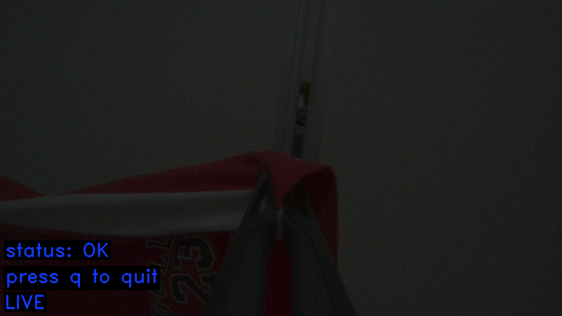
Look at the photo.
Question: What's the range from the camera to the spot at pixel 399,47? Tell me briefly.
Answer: Close to 44.1 cm.

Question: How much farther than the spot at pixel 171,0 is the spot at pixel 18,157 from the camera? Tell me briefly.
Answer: Roughly 12.6 cm farther from the camera.

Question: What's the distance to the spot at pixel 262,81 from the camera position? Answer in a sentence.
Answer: I'd say 48.5 cm.

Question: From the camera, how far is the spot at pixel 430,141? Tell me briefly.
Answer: Maybe 42.8 cm.

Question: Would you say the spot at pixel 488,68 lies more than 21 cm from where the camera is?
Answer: Yes

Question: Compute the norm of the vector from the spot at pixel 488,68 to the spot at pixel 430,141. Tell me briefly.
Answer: roughly 14.2 cm

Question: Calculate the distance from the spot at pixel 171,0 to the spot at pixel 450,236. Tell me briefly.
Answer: 68.4 cm or so.

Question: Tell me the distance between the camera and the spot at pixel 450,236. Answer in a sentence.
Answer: The depth is 41.8 cm.

